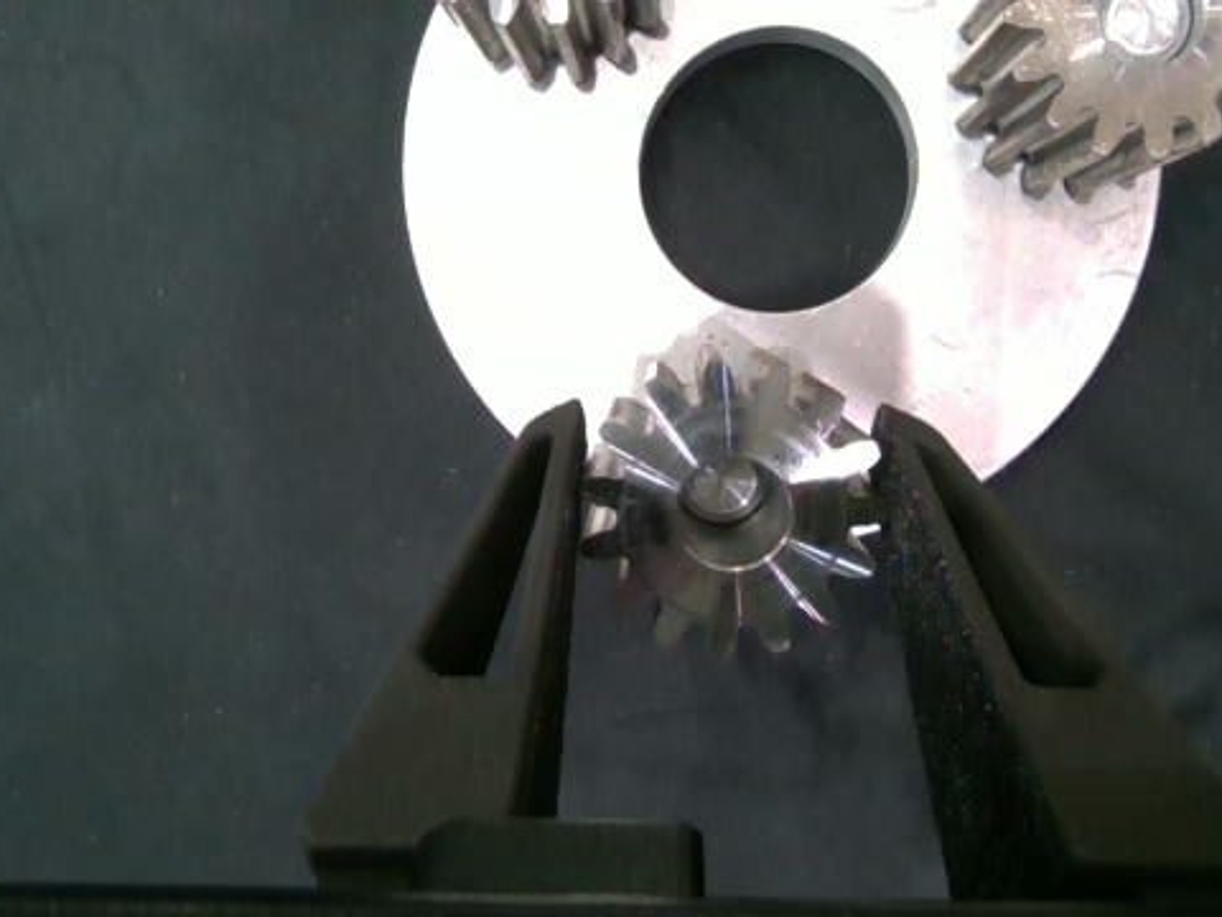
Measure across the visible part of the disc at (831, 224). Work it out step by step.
True span ≈ 13.5 cm
Edges: (405, 185), (1143, 253)
Span in pixels = sqrt((1143 - 405)^2 + (253 - 185)^2) = 741 px
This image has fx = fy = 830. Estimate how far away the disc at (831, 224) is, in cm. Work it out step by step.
Depth = focal length * true span / span in pixels = 830 * 13.5 / 741 = 15.1 cm
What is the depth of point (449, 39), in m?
0.147
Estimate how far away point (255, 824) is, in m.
0.174
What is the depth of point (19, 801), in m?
0.174
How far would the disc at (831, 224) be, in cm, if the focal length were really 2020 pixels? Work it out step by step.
Depth = focal length * true span / span in pixels = 2020 * 13.5 / 741 = 36.8 cm
